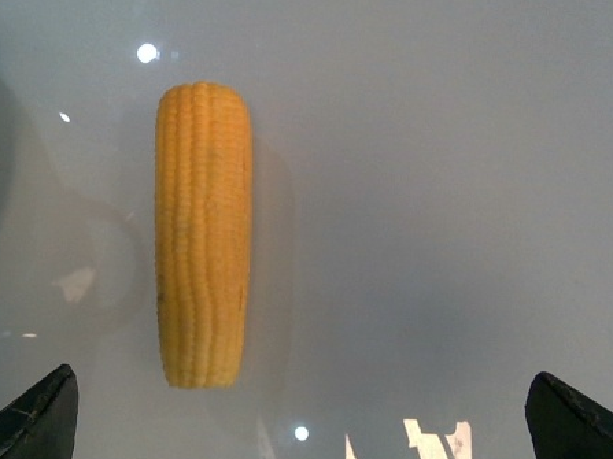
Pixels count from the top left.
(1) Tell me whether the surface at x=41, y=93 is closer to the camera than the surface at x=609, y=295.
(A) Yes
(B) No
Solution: B
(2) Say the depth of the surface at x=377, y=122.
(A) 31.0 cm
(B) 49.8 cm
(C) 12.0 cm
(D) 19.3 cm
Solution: A
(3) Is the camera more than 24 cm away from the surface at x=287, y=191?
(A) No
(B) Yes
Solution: B
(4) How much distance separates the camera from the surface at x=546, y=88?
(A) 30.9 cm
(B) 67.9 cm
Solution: A
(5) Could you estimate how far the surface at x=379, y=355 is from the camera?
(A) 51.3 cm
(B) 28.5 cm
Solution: B
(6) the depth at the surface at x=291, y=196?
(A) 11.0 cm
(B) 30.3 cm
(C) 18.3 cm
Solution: B
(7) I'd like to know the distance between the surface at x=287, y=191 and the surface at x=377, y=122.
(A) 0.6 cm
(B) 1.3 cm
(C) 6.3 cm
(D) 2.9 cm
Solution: C
